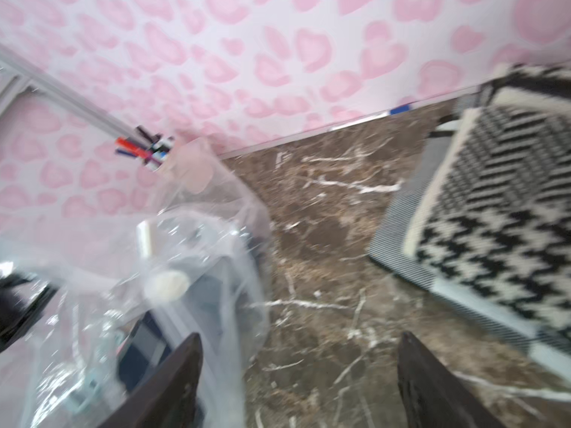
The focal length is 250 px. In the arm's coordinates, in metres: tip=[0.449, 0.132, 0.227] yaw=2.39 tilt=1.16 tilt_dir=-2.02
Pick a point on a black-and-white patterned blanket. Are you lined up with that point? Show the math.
Black-and-white patterned blanket: pixel (526, 211)
Where the gripper would land, going straight down: (427, 373)
Gap right in the picture ≈ 0.111 m
Gap up in the picture ≈ 0.093 m
Picture right, in the arm's axes = (cos(yaw), sin(yaw)) = (cos(2.39), sin(2.39)) = (-0.731, 0.683)
Picture up, in the arm's axes = (-sin(yaw), cos(yaw)) = (-0.683, -0.731)
Move = gap right × picture right + gap up × picture up = 0.111 × (-0.731, 0.683) + 0.093 × (-0.683, -0.731) = (-0.145, 0.008) m
Goal = tip + move = (0.449, 0.132) + (-0.145, 0.008) = (0.304, 0.140) m
Distance to move = √((-0.145)² + 0.008²) = 0.145 m
Lined up (within 0.02 m)? 0.145 ≥ 0.02, so no
